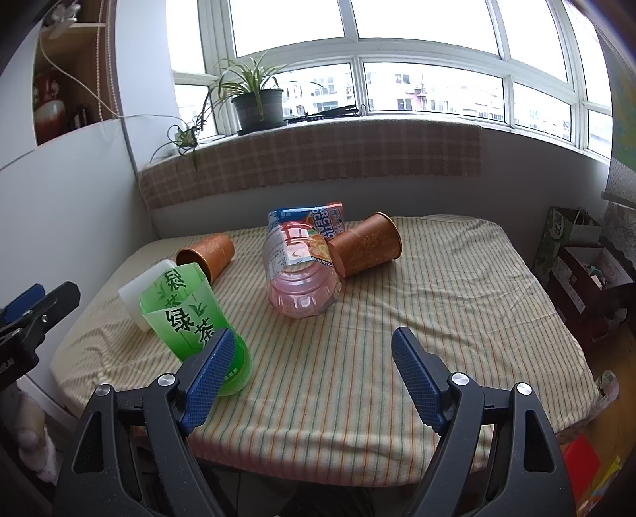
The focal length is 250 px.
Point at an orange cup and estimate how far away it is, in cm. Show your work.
Pixel: (374, 243)
Opposite edges: (357, 224), (372, 266)
Apparent size = sqrt((372 - 357)^2 + (266 - 224)^2) = 45 px
Physical size: about 5.7 cm
Distance = focal length * physical size / apparent size = 250 * 5.7 / 45 = 31.7 cm
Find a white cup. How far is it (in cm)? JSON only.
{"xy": [131, 291], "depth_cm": 25.4}
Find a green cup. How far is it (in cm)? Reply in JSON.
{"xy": [179, 306], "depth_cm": 13.8}
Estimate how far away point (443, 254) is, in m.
0.321
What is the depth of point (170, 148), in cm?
67.8
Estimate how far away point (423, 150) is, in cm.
45.0
